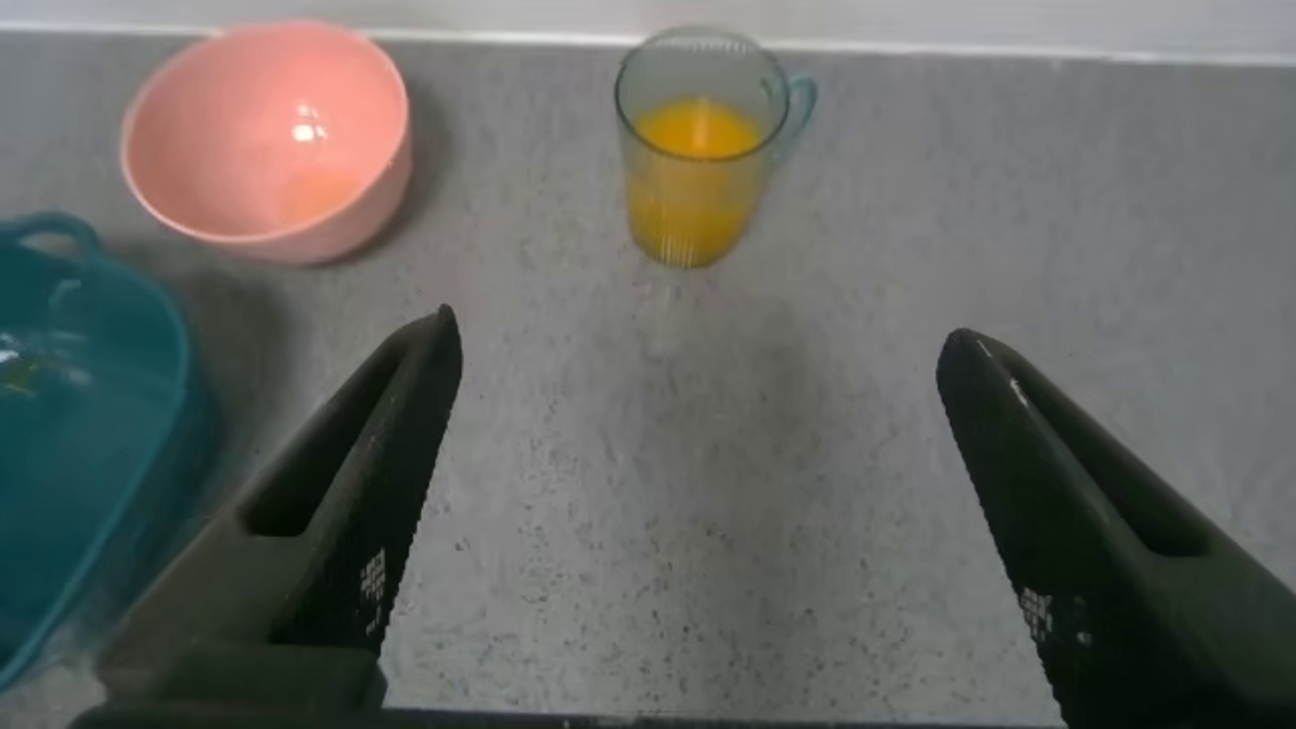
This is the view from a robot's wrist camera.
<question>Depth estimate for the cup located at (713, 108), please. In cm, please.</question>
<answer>35.1 cm</answer>
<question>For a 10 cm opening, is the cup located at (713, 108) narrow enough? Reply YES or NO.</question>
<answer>YES</answer>
